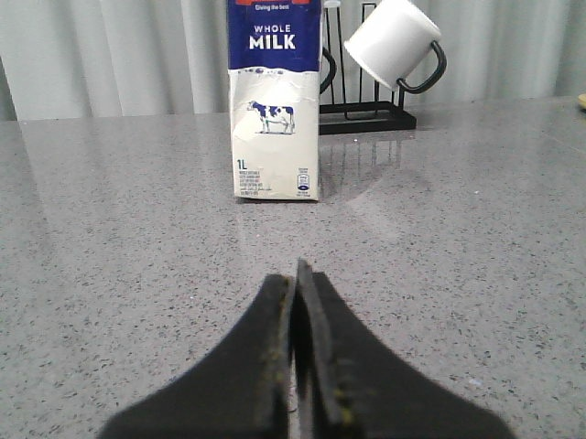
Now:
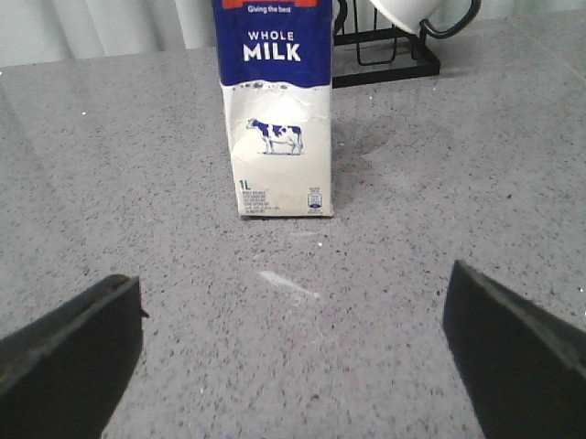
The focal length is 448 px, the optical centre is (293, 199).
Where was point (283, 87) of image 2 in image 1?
[280, 72]
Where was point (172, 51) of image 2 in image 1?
[181, 114]
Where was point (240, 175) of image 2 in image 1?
[238, 154]
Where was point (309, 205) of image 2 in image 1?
[298, 186]
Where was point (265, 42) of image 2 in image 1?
[267, 34]
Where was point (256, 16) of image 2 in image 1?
[262, 12]
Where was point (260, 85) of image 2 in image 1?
[261, 71]
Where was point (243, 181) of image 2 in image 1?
[240, 161]
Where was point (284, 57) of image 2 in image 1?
[282, 46]
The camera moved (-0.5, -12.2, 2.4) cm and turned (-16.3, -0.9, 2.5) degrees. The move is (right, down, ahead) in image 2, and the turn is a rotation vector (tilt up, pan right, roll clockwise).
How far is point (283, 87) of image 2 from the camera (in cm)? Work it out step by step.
Match in image 1: (280, 72)
Lens distortion: small
Corrected for the turn = (280, 72) rotated by (16.3, 0.9, -2.5) degrees = (276, -82)
Parallax in y = -82 - 87 = -169 px
Pixels from centre = -82 - 199 = -281 px
Depth = (focal length * move down - pixels from centre * move ahead) / parallax = (448 * (-12.2) - (-281) * 2.4) / (-169) = (-5465.6 - (-674.4)) / (-169) = -4791.2 / (-169) = 28.4 cm
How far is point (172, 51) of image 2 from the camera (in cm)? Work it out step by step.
Match in image 1: (181, 114)
Lens distortion: small
Corrected for the turn = (181, 114) rotated by (16.3, 0.9, -2.5) degrees = (171, -23)
Parallax in y = -23 - 51 = -74 px
Pixels from centre = -23 - 199 = -222 px
Depth = (focal length * move down - pixels from centre * move ahead) / parallax = (448 * (-12.2) - (-222) * 2.4) / (-74) = (-5465.6 - (-532.8)) / (-74) = -4932.8 / (-74) = 66.7 cm
